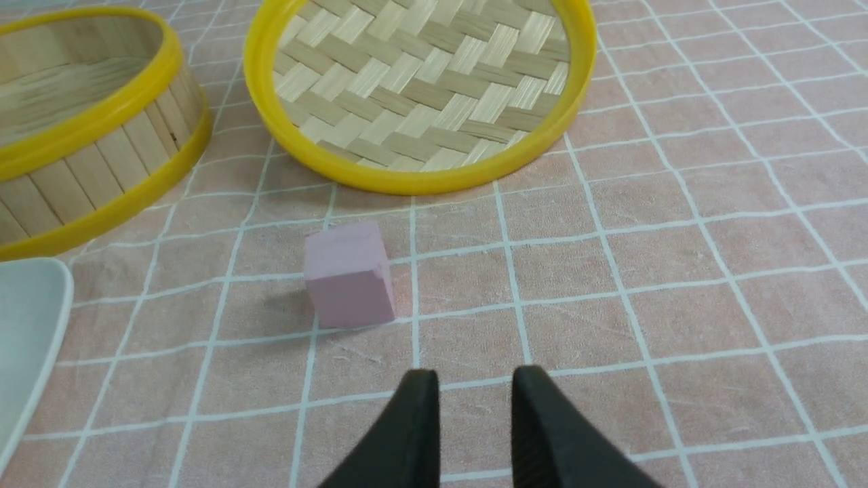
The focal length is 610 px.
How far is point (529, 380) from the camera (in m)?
0.106
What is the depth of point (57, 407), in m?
0.276
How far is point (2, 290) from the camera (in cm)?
31.8
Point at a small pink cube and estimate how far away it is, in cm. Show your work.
Location: (348, 276)
Edges: (339, 225), (355, 326)
Size in pixels = √((355 − 339)² + (326 − 225)²) = 102 px
Real size ≈ 4.7 cm
Distance = focal length × real size ÷ size in pixels = 610 × 4.7 ÷ 102 = 28.1 cm
